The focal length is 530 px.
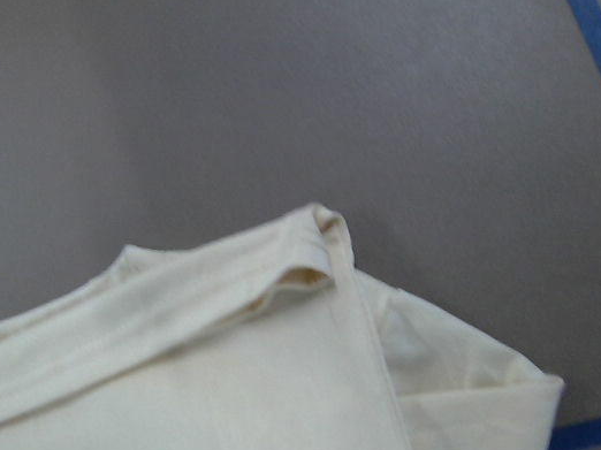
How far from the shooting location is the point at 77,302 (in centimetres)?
27.2

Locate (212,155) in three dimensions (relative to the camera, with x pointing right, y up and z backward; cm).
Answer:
(-4.3, 3.4, -26.1)

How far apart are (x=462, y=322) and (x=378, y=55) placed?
0.123m

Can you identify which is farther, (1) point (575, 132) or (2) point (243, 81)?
(2) point (243, 81)

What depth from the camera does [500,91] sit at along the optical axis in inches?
8.97

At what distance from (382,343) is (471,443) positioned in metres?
0.050

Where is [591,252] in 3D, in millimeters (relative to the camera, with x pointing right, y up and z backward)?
(113, -11, -211)

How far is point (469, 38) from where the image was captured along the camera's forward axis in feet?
0.768

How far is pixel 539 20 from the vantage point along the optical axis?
0.745ft

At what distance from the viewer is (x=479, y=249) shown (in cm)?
22.3

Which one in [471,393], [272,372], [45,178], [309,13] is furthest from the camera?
[45,178]

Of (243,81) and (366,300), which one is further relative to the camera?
(243,81)

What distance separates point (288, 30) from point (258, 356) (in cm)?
15.4

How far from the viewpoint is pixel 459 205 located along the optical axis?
0.227 m

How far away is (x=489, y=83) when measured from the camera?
22.9cm

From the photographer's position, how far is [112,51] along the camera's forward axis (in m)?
0.285

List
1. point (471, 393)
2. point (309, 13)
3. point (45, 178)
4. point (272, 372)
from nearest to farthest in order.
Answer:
point (471, 393) → point (272, 372) → point (309, 13) → point (45, 178)

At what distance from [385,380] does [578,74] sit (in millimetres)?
146

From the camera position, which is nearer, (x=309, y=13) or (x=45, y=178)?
(x=309, y=13)

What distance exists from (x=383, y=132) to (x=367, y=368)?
0.337 feet

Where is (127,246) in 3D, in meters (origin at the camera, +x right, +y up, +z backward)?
(-0.088, -0.011, -0.266)

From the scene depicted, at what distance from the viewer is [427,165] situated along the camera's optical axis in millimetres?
233

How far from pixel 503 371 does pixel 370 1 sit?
0.171m
